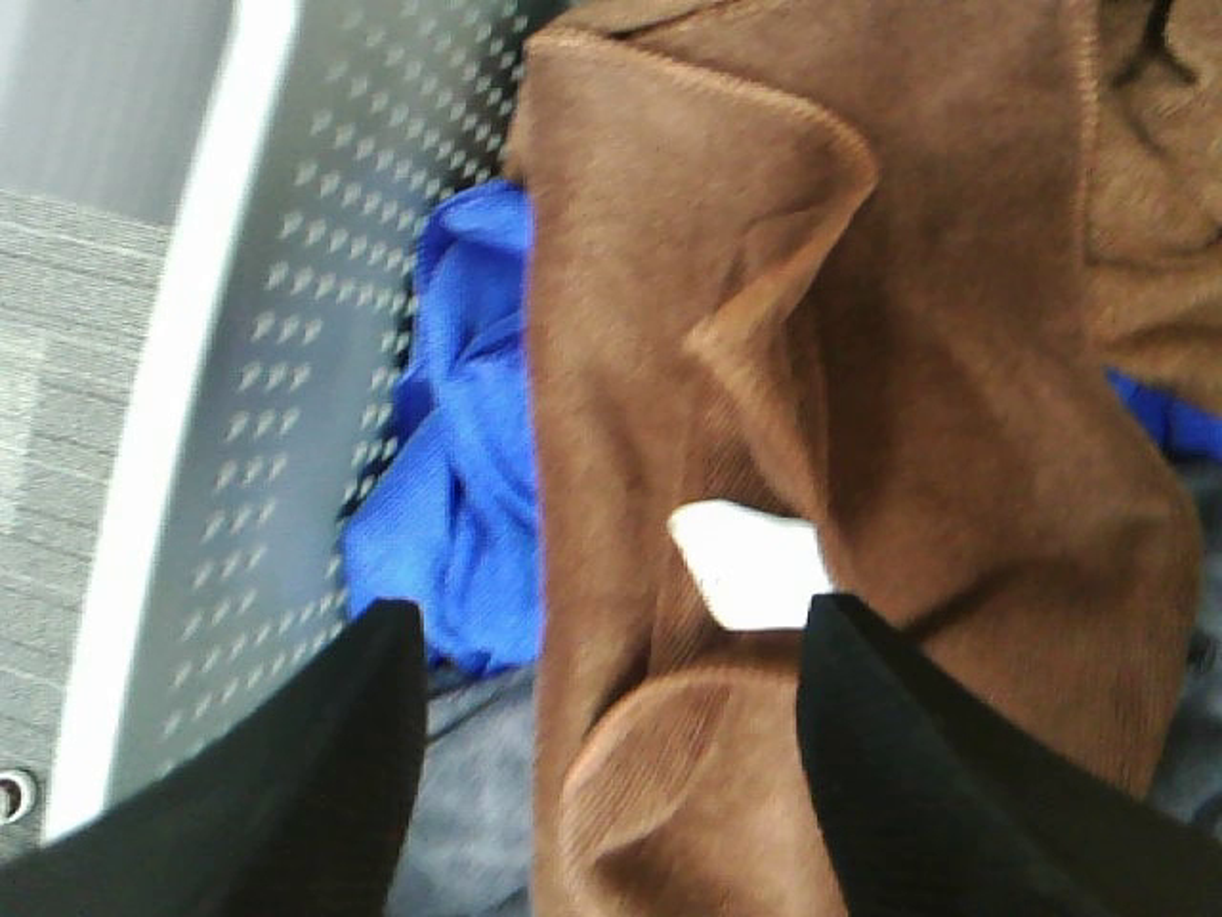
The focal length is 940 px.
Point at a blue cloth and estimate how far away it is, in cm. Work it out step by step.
Location: (459, 476)
Opposite edges: (433, 208), (441, 662)
Apparent size = √((441 - 433)² + (662 - 208)²) = 454 px
Real size ≈ 12.3 cm
Depth = focal length · real size / apparent size = 940 · 12.3 / 454 = 25.5 cm
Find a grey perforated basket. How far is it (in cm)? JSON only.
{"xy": [325, 325], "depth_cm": 21.3}
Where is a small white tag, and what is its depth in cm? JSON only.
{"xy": [749, 562], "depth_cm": 18.7}
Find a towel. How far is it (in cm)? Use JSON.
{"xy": [766, 325], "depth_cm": 15.0}
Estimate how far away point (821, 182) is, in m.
0.23
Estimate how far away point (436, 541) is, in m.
0.25
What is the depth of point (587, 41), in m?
0.23
